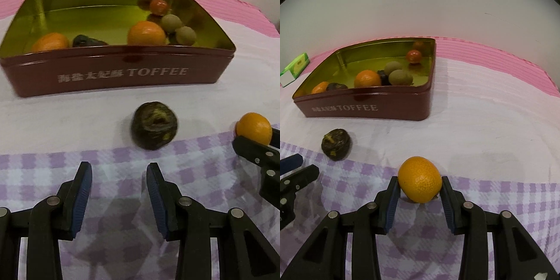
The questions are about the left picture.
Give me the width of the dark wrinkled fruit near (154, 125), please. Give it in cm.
3.7 centimeters
